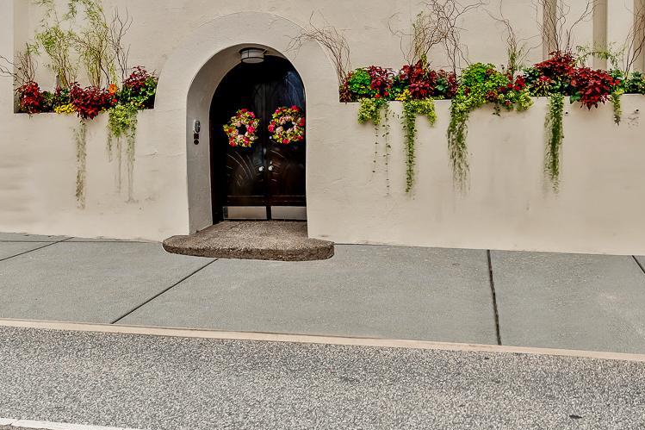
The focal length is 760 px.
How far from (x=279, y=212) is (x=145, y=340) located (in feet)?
18.2

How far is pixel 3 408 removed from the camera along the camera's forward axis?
4465 millimetres

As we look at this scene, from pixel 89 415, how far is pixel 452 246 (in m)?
5.99

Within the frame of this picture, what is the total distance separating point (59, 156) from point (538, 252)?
632cm

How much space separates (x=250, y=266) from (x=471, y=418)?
167 inches

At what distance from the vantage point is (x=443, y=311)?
22.6 ft

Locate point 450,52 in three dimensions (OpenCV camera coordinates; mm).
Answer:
(1669, -2137, 10134)

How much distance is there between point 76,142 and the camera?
10158 mm

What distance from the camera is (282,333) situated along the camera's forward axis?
20.0 feet

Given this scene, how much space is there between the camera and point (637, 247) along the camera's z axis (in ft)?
30.8

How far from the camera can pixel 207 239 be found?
375 inches

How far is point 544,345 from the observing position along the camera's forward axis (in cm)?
603

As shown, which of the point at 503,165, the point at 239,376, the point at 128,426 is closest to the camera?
the point at 128,426

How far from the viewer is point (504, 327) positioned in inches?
254

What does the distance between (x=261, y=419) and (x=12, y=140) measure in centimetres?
747

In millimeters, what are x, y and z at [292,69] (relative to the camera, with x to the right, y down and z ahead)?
(-443, -2112, 10956)

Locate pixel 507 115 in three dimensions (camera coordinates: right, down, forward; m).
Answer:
(2.20, -1.21, 9.41)

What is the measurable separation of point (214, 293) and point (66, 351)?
1970mm

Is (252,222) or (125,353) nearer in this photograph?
(125,353)

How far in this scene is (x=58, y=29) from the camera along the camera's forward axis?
10746 millimetres

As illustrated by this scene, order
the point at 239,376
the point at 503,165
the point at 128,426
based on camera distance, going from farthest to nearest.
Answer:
the point at 503,165, the point at 239,376, the point at 128,426

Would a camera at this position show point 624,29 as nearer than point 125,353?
No

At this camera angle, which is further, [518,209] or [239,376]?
[518,209]
